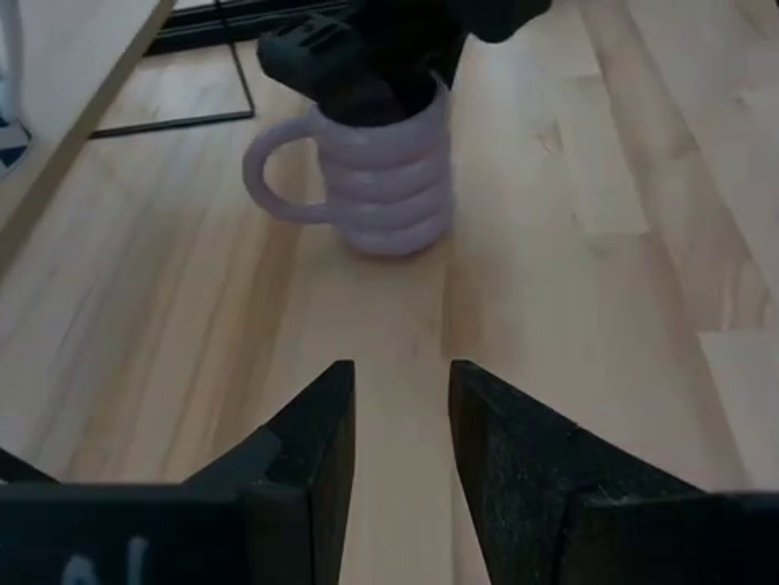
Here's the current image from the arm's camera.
the pale purple ribbed mug located at <383, 187> approach depth from fingertips: 20.6 centimeters
the pale purple ribbed mug located at <383, 187> vertical alignment error from the tool axis, hand camera: up by 1.2 centimeters
